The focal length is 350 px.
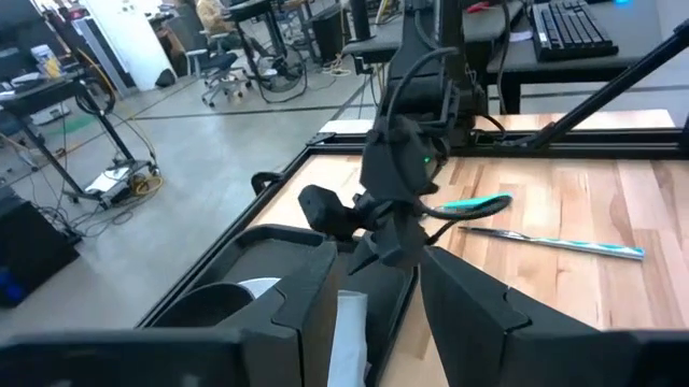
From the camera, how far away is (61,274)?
7.342 feet

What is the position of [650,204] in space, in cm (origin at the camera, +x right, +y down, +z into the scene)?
(43.8, 1.2, 49.8)

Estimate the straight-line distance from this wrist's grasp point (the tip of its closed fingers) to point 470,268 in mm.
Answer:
31

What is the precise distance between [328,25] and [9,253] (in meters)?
3.69

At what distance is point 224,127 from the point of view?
3682mm

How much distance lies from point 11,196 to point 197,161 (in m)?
1.28

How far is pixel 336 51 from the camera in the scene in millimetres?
4377

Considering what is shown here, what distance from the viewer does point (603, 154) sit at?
23.46 inches

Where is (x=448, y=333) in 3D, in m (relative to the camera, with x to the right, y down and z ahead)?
(0.024, 0.033, 0.084)

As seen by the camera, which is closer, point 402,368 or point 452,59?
point 402,368

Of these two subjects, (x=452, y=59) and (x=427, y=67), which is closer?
(x=427, y=67)

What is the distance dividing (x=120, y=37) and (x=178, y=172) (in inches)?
141.81

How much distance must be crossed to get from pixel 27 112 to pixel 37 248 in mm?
1004

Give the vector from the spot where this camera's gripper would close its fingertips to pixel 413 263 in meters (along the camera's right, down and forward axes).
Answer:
(0.063, 0.055, 0.276)

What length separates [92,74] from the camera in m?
2.60

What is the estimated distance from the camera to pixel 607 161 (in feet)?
1.94

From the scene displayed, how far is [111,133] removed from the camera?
3020 mm

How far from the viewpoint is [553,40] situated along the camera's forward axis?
0.83 m

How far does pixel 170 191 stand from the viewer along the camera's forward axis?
9.203ft

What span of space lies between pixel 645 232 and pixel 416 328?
33.6 cm

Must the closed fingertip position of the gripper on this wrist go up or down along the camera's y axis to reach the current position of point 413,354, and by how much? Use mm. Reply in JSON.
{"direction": "down", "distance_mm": 167}

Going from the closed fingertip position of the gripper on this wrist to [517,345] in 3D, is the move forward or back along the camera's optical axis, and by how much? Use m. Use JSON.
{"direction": "back", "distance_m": 0.054}

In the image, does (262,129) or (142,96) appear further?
(142,96)

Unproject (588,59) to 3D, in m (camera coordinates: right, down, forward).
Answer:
(0.543, -0.309, 0.777)

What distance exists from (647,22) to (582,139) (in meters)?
0.52

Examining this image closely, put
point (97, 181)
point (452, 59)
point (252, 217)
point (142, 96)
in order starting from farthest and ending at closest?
point (142, 96) → point (97, 181) → point (252, 217) → point (452, 59)

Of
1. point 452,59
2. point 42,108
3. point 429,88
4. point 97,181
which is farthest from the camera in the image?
point 97,181
